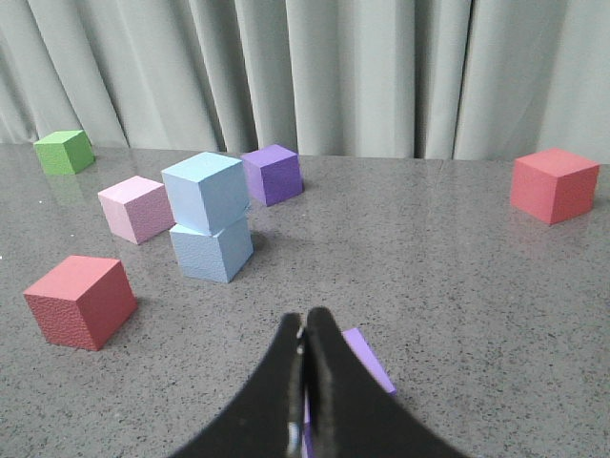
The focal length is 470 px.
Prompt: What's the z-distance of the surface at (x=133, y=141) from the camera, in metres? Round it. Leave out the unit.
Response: 0.94

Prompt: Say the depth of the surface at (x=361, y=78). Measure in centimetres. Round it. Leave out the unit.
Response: 72

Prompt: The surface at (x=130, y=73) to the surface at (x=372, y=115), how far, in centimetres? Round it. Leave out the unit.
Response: 45

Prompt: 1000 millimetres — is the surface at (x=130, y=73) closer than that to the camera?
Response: yep

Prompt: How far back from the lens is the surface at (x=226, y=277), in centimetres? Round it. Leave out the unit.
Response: 50

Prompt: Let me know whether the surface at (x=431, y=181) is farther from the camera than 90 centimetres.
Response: nope

